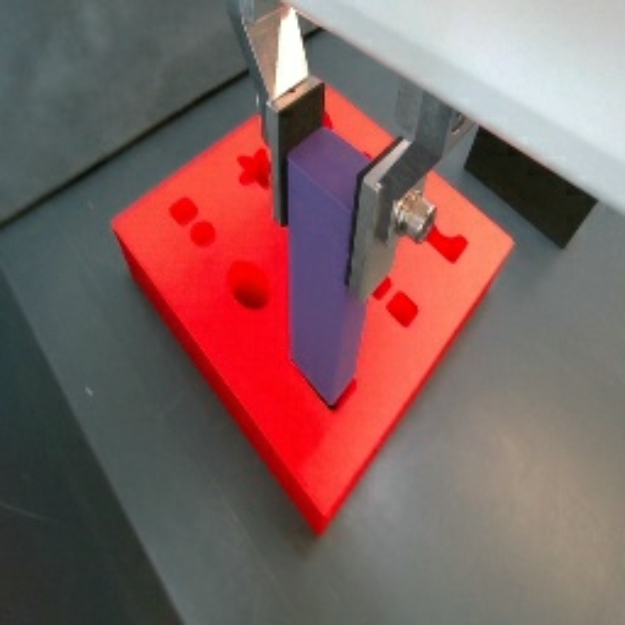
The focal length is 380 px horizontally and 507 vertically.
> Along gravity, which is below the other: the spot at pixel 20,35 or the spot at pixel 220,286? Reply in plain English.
It's the spot at pixel 220,286.
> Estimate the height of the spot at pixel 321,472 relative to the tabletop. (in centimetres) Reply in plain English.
Its height is 4.8 cm.
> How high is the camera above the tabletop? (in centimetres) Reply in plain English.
It's 27.5 cm up.
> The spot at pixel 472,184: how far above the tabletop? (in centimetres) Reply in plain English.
It's 0.0 cm up.
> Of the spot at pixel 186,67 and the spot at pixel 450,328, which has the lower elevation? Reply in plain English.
The spot at pixel 186,67 is lower.
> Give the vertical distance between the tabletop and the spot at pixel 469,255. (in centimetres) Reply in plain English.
Its height is 4.9 cm.
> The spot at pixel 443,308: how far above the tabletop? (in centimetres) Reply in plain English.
It's 4.9 cm up.
